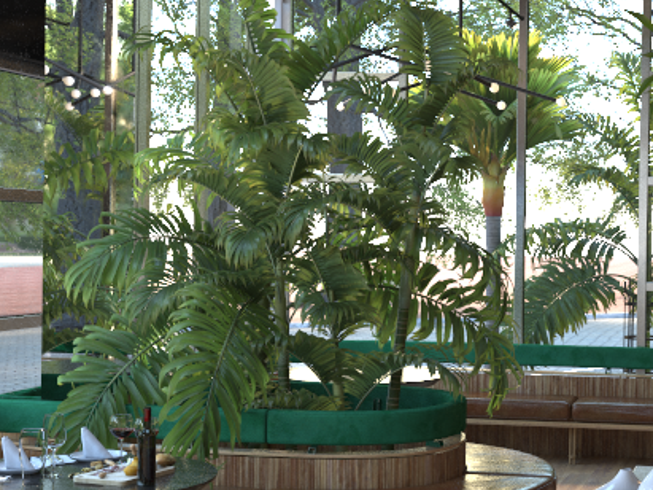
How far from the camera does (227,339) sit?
7.11 m

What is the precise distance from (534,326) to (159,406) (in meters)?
4.51

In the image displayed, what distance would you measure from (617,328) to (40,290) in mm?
4948

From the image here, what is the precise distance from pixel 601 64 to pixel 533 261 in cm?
163

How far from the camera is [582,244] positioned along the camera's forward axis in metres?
10.9

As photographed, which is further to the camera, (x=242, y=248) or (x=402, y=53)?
(x=402, y=53)

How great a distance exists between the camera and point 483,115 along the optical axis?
11095 mm

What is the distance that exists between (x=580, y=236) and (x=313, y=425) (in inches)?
177

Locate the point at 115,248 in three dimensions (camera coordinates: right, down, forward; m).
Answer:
(-1.06, 0.02, 7.47)

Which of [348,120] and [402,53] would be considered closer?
[402,53]

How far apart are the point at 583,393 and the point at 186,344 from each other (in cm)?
468

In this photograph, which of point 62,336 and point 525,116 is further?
point 525,116

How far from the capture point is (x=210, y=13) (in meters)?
10.5

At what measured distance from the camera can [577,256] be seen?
35.7 ft

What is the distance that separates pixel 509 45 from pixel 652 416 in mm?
3123

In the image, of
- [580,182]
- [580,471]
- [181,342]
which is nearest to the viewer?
[181,342]

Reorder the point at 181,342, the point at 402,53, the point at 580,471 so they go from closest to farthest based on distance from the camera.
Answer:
the point at 181,342, the point at 402,53, the point at 580,471

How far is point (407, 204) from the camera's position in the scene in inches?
292

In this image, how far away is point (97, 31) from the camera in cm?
802

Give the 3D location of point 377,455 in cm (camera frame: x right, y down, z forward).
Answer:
(25, 103, 695)

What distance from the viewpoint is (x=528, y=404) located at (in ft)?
33.9

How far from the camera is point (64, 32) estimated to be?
7.67m

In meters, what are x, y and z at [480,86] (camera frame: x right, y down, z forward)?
(1.21, -1.25, 11.10)
